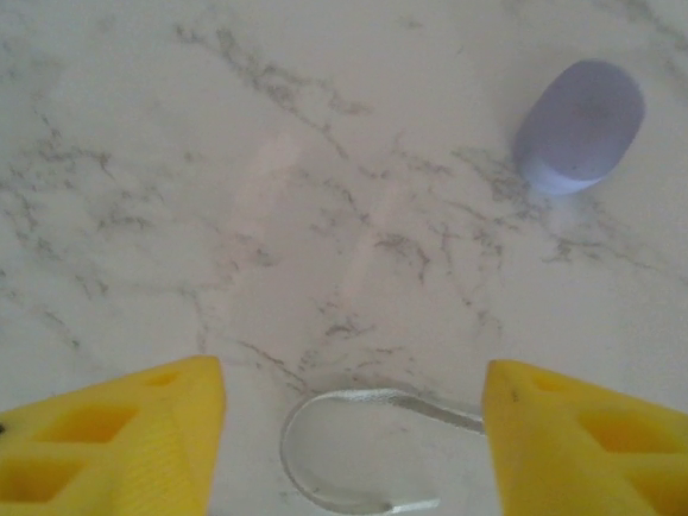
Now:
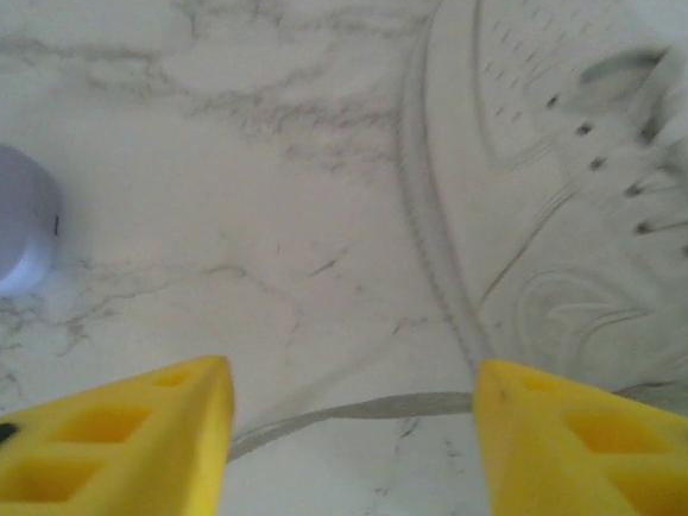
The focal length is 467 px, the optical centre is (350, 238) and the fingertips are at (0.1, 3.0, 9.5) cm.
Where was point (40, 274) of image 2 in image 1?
[573, 191]
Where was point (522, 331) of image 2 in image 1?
out of view
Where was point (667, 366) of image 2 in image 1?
out of view
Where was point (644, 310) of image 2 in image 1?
out of view
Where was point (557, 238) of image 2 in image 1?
out of view
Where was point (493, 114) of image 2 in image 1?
out of view
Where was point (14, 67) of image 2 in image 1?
[618, 12]
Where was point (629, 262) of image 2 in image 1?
out of view
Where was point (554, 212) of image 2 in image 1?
out of view
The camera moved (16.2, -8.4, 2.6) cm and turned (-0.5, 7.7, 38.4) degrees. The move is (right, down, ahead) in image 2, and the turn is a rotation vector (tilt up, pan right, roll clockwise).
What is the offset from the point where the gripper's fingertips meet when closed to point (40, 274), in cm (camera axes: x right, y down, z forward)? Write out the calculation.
Match in image 1: (573, 191)
Lens distortion: small
With the camera's turn undone = (573, 191) rotated by (0.5, -7.7, -38.4) degrees = (431, 86)
Disparity in x = 431 − 40 = 391 px
Pixels from centre = 431 − 350 = 81 px
Depth = (focal length × move right − pixels from centre × move ahead) ÷ disparity = (467 × 16.2 − 81 × 2.6) ÷ 391 = (7565.4 − 210.6) ÷ 391 = 7354.8 ÷ 391 = 18.8 cm
Right of the camera = (x − centre x) × depth ÷ focal length = (40 − 350) × 18.8 ÷ 467 = -12.5 cm
Down from the camera = (y − centre y) × depth ÷ focal length = (274 − 238) × 18.8 ÷ 467 = 1.4 cm
From the fingertips = (right, down, depth) − fingertips = (-12.5, 1.4, 18.8) − (0.1, 3.0, 9.5) = (-12.6, -1.6, 9.3) cm
Is that point where the fingertips would close? no
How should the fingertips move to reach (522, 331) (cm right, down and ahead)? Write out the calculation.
Match in image 1: out of view, so can't triangulate
Estimated depth ≈ 14.4 cm
Right of the camera = (x − centre x) × depth ÷ focal length = (522 − 350) × 14.4 ÷ 467 = 5.3 cm
Down from the camera = (y − centre y) × depth ÷ focal length = (331 − 238) × 14.4 ÷ 467 = 2.9 cm
From the fingertips = (right, down, depth) − fingertips = (5.3, 2.9, 14.4) − (0.1, 3.0, 9.5) = (5.2, -0.1, 4.9) cm
Is that point where the fingertips would close? no
